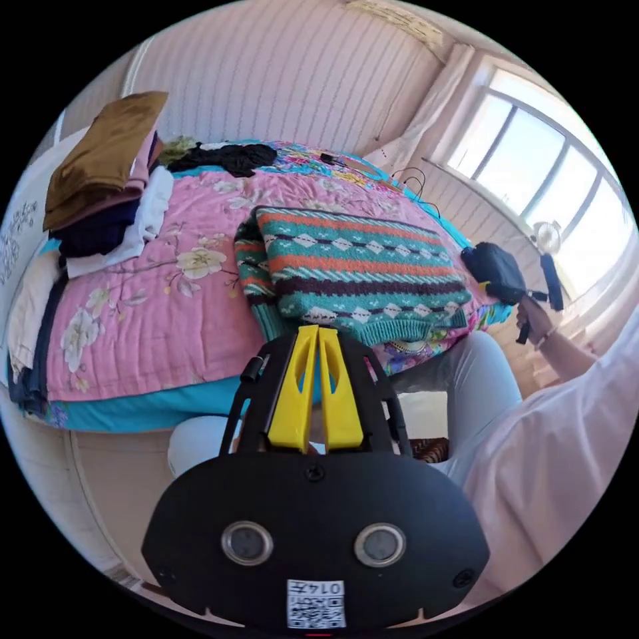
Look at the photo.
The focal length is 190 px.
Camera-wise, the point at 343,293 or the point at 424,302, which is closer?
point at 343,293
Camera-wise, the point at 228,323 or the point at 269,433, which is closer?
point at 269,433
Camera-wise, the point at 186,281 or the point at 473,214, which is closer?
point at 186,281
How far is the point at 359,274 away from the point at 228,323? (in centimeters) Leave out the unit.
26.6
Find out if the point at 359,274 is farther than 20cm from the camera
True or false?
True
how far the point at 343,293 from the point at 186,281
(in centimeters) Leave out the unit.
31.6
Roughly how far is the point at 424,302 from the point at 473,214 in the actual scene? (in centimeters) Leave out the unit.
198.8
